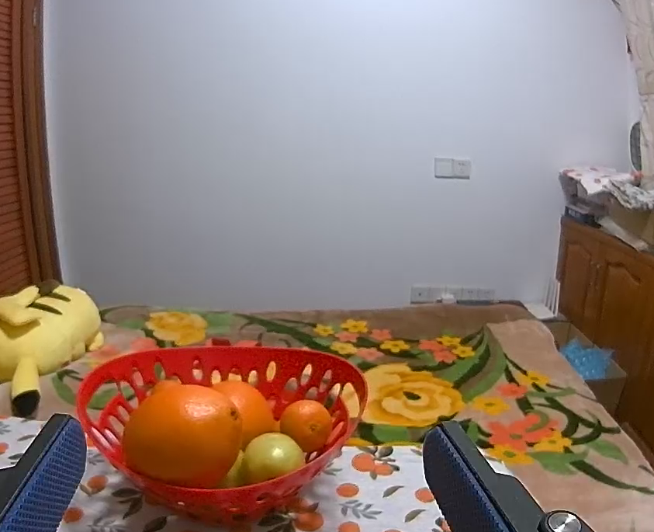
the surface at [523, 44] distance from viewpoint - 195.3 cm
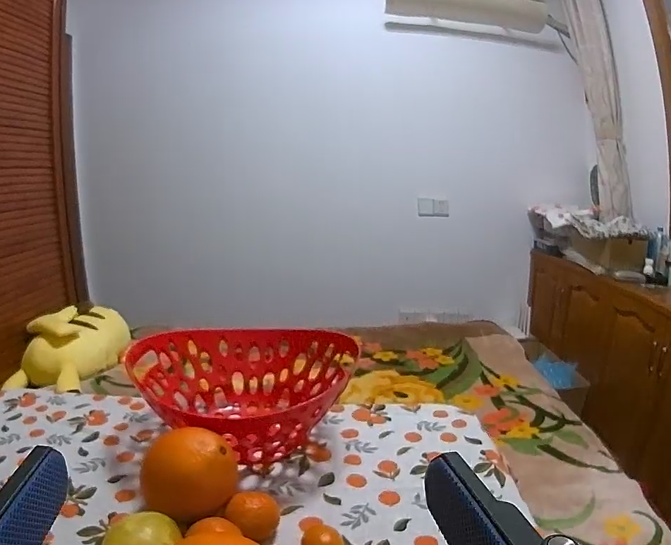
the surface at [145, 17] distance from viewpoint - 199.9 cm
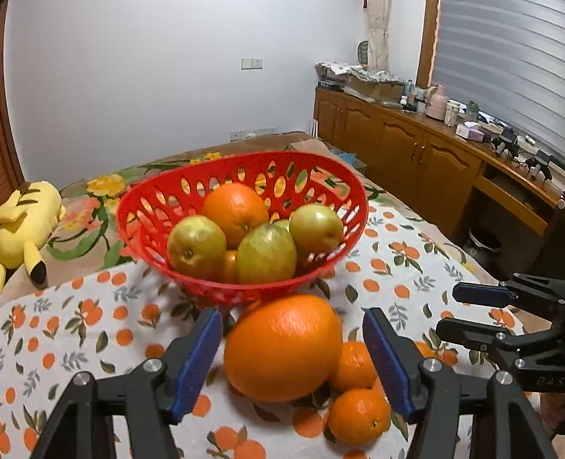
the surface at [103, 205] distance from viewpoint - 89.5 cm
